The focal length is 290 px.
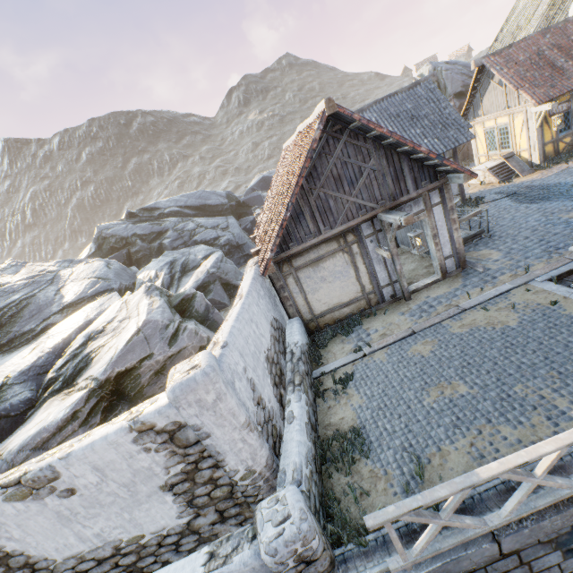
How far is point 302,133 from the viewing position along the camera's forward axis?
8773mm

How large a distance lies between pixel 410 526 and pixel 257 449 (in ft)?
7.96

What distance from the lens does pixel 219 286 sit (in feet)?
51.6

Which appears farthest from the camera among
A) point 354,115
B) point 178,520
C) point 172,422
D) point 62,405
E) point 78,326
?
point 78,326

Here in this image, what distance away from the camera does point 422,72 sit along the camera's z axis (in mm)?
22344

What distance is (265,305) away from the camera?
7.80m

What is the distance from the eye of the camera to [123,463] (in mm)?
4117

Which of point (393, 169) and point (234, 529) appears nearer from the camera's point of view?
point (234, 529)

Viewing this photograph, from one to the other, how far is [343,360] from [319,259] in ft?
9.75

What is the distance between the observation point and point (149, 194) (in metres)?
78.9

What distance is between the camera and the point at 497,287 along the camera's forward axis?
779 cm

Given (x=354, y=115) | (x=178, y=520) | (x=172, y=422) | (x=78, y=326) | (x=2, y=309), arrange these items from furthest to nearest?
(x=2, y=309) > (x=78, y=326) > (x=354, y=115) > (x=178, y=520) > (x=172, y=422)

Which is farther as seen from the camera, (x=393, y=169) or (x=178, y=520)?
(x=393, y=169)

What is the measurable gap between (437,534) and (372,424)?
2.00 m

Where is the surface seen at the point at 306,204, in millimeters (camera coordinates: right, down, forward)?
(544, -2212, 7734)

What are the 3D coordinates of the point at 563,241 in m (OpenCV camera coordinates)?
(8.19, -1.34, 8.47)

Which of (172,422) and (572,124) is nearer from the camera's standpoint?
(172,422)

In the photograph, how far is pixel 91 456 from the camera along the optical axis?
401cm

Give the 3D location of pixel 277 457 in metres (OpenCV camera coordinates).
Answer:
(-0.15, 2.99, 5.02)

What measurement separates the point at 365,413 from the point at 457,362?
2.33 meters

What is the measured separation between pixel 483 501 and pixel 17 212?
4312 inches

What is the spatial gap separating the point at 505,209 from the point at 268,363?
1203 centimetres

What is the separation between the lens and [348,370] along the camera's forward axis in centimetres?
747
